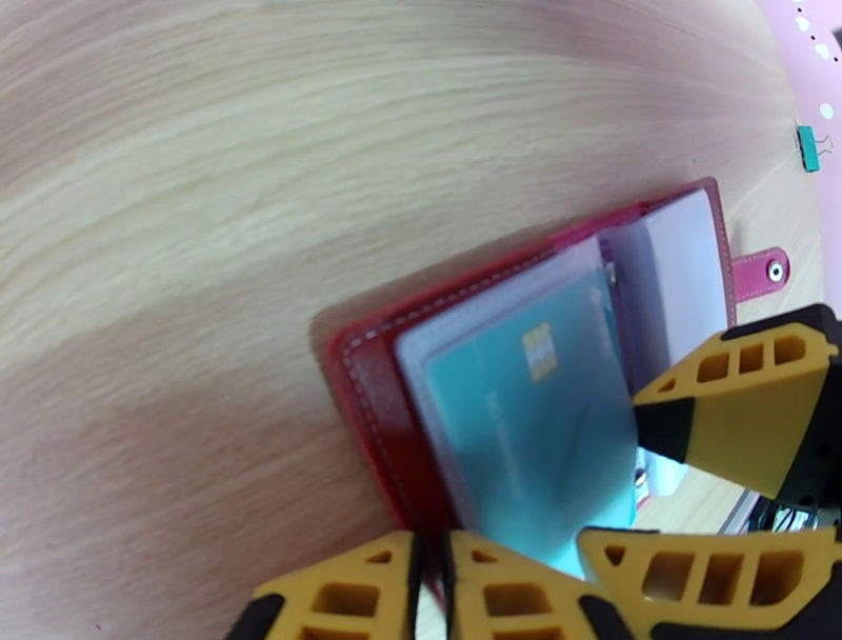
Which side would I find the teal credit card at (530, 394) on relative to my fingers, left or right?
That's right.
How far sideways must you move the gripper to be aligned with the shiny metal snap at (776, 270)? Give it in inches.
About 6 in to the right.
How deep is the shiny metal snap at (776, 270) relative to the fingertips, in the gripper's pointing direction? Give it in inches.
Something like 3 in.
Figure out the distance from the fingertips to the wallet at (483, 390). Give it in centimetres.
Roughly 4 cm.
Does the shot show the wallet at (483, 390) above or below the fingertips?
In the shot, the wallet at (483, 390) is above the fingertips.
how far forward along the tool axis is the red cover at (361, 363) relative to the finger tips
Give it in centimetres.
It's 1 cm.
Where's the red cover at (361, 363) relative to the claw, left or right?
Should be left.
